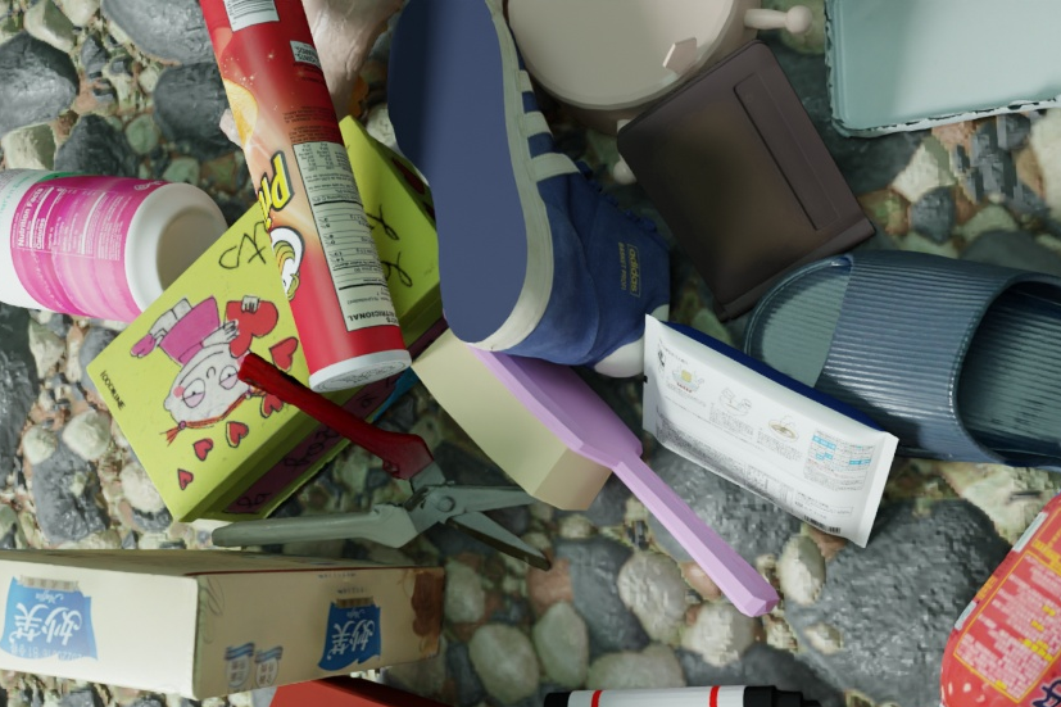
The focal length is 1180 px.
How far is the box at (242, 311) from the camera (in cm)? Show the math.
Endpoints: (141, 467), (426, 190)
Physical size ≈ 22.9 cm
Size in pixels = √((426 - 141)² + (467 - 190)²) = 397 px
Depth = focal length · physical size / size in pixels = 1180 · 22.9 / 397 = 68.1 cm
